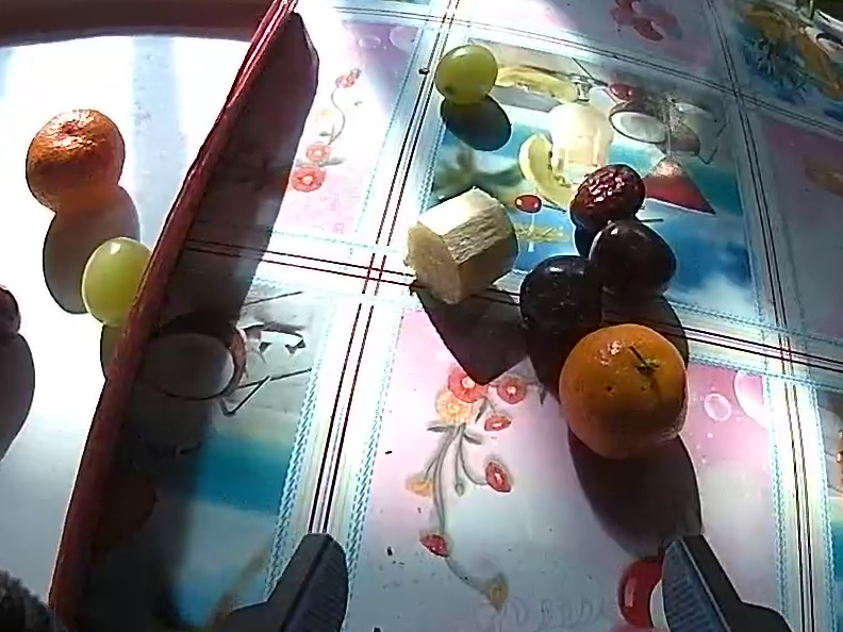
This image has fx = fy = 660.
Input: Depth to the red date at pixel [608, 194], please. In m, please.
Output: 0.212 m
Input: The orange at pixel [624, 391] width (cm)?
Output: 3.4 cm
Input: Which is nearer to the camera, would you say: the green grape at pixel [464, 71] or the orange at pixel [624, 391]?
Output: the orange
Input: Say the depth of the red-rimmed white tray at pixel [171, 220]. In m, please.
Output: 0.160 m
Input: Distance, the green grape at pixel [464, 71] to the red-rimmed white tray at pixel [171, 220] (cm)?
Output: 12.8 cm
